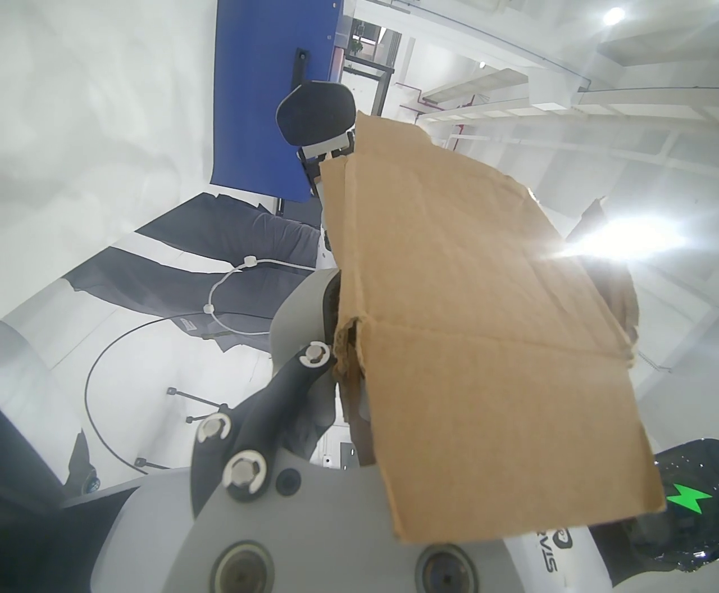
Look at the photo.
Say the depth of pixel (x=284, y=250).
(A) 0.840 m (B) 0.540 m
(A)
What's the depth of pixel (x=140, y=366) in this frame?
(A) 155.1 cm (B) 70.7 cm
(A)
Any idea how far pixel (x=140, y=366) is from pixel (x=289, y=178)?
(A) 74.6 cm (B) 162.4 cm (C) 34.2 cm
(B)
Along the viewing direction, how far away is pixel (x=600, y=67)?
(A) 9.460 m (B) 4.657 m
(B)
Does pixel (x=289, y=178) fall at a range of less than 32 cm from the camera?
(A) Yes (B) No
(B)
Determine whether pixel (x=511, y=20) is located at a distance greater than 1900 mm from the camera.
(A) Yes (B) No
(A)
